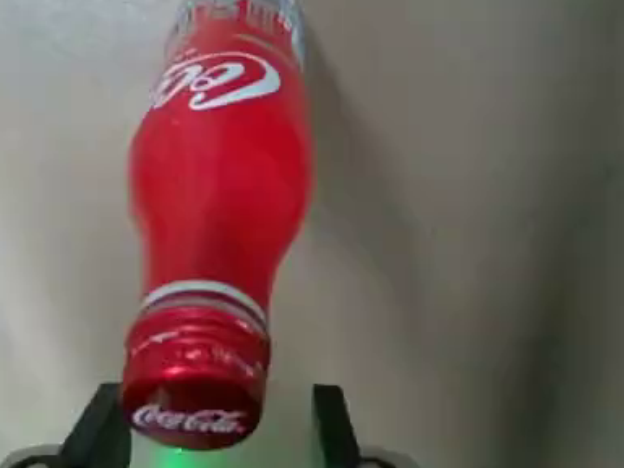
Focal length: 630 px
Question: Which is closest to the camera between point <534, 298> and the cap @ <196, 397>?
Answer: The cap @ <196, 397>

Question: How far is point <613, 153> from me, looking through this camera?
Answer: 301 millimetres

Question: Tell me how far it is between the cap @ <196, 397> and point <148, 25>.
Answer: 189 millimetres

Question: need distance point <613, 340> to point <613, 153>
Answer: 136 millimetres

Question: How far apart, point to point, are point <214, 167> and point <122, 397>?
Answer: 58 millimetres

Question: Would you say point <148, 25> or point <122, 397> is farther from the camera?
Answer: Point <148, 25>

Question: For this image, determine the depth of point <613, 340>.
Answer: 385 millimetres

